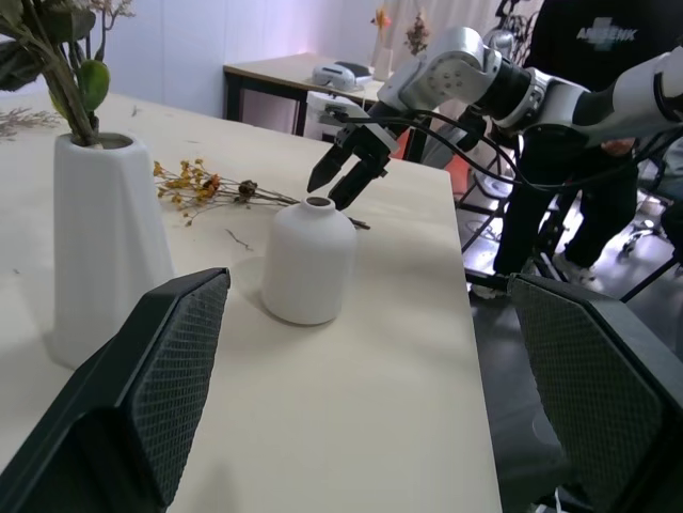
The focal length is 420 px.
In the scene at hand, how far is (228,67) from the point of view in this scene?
129.1cm

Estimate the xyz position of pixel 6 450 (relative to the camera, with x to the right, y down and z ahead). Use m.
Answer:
(-0.174, 0.101, 0.215)

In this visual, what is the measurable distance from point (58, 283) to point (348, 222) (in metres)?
0.198

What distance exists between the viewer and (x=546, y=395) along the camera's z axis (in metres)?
0.085

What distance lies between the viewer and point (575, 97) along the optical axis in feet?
1.405

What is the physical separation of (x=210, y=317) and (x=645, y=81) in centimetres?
45.0

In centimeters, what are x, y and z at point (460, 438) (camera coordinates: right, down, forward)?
(7.7, 11.8, 27.1)

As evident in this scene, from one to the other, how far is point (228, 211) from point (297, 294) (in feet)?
0.710

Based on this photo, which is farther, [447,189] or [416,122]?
[447,189]

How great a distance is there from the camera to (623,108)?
391mm

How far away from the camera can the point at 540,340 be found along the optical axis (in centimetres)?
8.9

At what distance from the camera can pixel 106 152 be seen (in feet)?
0.709

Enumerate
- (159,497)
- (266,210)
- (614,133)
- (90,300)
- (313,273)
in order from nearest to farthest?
1. (159,497)
2. (90,300)
3. (313,273)
4. (614,133)
5. (266,210)

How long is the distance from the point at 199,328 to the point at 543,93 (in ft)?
1.526

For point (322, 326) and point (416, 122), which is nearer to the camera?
point (322, 326)

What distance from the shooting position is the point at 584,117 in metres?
0.419

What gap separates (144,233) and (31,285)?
16.2cm

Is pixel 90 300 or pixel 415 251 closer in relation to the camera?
pixel 90 300

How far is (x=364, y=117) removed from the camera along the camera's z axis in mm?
441

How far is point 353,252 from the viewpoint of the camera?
1.064ft

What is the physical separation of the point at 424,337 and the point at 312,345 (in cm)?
9.9

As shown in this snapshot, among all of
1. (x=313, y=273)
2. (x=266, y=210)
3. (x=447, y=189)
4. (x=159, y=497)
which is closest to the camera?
(x=159, y=497)

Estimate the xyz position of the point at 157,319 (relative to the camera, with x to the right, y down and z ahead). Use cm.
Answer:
(-3.1, 1.0, 7.1)
